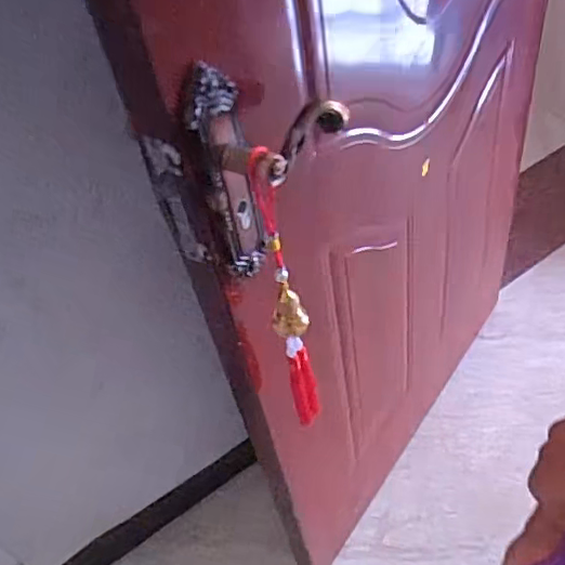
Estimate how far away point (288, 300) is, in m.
0.547
